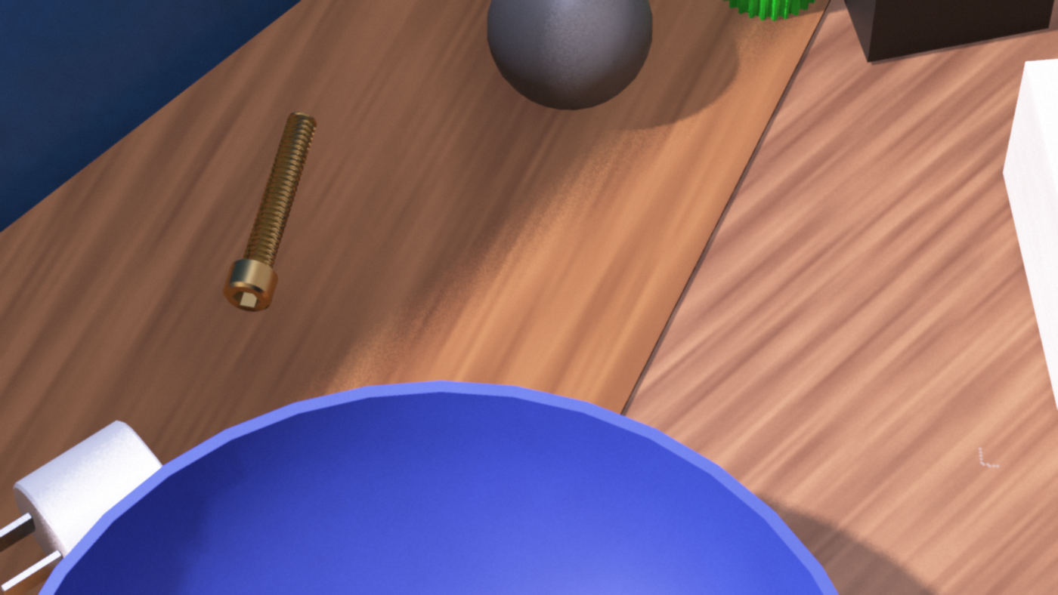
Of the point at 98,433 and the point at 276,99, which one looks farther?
the point at 276,99

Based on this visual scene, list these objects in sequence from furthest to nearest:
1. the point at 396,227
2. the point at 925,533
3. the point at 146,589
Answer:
the point at 396,227 → the point at 925,533 → the point at 146,589

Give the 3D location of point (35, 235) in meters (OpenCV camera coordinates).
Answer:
(-0.126, -0.016, 0.807)

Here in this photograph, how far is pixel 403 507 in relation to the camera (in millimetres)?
733

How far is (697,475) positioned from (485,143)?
14.7 cm

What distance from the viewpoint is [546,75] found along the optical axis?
0.802 meters

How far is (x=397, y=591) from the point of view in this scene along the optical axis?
735 millimetres

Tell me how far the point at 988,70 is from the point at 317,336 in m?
0.193

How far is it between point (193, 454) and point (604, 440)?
0.304 ft

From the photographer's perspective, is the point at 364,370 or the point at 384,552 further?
the point at 364,370

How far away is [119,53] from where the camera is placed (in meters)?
0.799

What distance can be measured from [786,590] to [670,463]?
39 millimetres

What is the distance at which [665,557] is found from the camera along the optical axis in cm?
72.2

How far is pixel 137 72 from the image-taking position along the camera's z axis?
31.90 inches

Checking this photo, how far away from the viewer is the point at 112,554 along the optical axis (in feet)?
2.309

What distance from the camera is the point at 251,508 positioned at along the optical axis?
72.3cm

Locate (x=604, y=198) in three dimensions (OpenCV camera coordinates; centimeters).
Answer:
(1.9, -2.5, 81.3)
